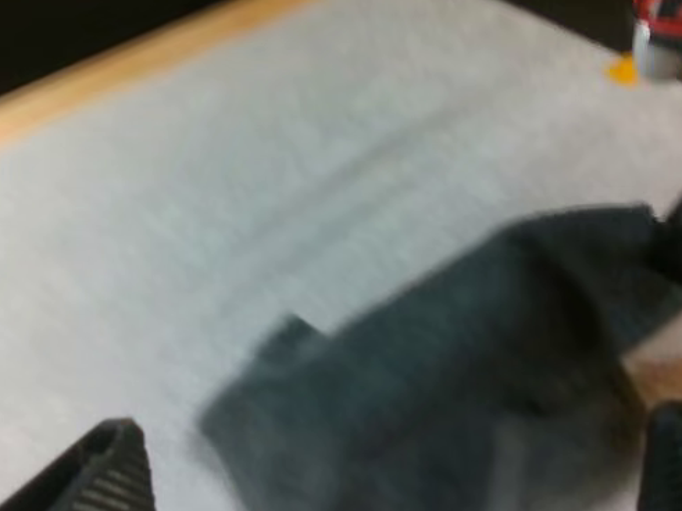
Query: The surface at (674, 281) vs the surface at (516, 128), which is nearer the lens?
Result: the surface at (674, 281)
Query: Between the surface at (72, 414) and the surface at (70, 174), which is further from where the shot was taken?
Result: the surface at (70, 174)
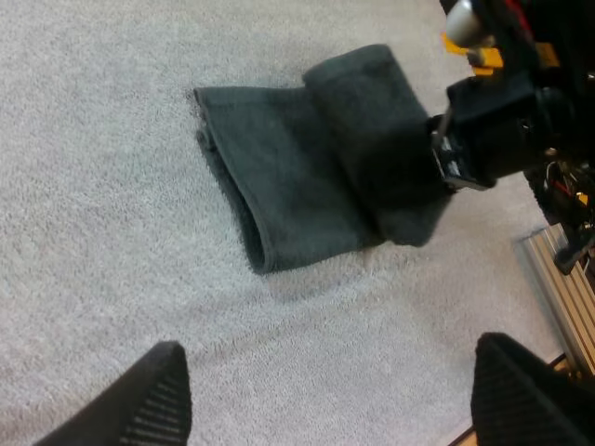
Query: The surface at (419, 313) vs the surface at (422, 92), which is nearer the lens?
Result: the surface at (419, 313)
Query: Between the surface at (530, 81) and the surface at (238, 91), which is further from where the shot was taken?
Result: the surface at (238, 91)
